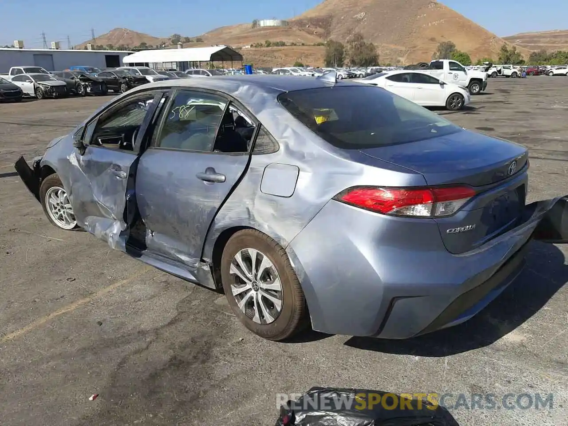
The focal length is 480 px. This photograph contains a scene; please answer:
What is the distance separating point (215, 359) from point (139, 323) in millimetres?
782

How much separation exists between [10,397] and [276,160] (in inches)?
80.9

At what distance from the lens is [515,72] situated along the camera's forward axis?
169ft

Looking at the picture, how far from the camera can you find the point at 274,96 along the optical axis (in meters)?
3.25

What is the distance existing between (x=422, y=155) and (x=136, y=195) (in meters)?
2.26

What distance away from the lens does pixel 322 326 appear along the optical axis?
2816 mm

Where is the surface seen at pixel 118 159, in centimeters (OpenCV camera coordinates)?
(-138, -45, 401)

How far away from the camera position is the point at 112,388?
2801mm

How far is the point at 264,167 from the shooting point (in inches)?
118

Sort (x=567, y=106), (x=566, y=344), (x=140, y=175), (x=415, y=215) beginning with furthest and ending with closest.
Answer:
1. (x=567, y=106)
2. (x=140, y=175)
3. (x=566, y=344)
4. (x=415, y=215)

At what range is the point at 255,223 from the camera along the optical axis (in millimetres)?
2959

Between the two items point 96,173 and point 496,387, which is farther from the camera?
point 96,173

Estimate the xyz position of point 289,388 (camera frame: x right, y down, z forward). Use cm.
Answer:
(3, 100, 275)

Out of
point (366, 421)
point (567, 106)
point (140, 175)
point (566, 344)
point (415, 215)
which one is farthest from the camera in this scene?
point (567, 106)

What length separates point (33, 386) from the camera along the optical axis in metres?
2.84

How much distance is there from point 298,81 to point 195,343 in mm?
2035

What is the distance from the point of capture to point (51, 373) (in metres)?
2.96

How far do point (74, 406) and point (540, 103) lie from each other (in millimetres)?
22716

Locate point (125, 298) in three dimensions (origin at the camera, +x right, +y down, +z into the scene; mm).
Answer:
(-1279, 689, 3879)

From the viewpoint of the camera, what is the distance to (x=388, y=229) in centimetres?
253

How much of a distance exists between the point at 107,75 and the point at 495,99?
24.9 m

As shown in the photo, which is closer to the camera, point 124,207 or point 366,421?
point 366,421

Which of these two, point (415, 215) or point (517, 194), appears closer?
point (415, 215)
